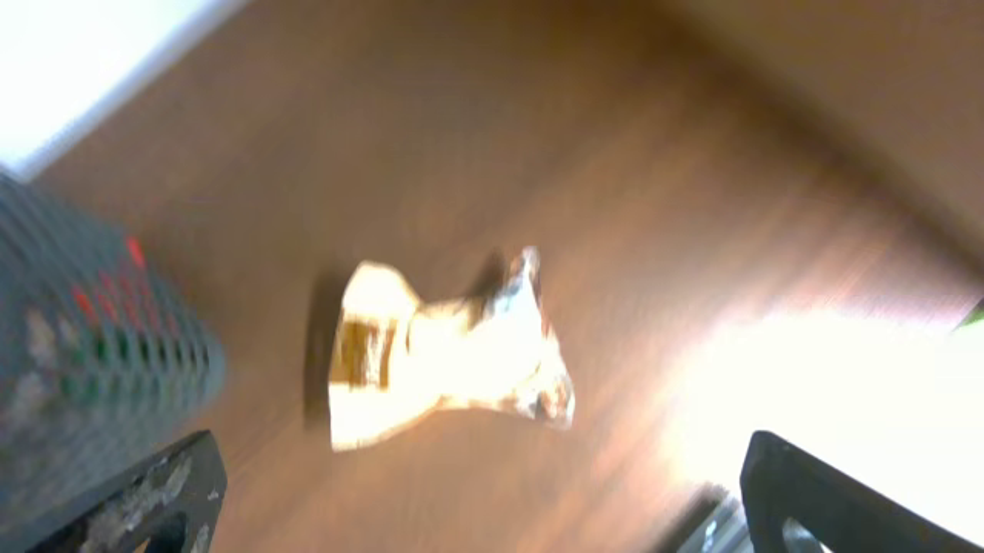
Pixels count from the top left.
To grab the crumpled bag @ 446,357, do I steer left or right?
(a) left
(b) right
a
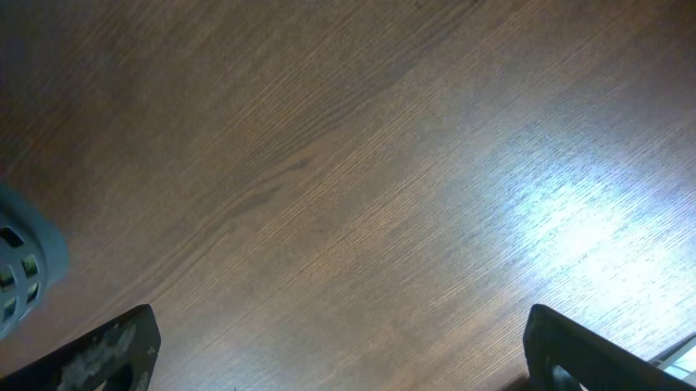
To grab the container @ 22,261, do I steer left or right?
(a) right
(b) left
b
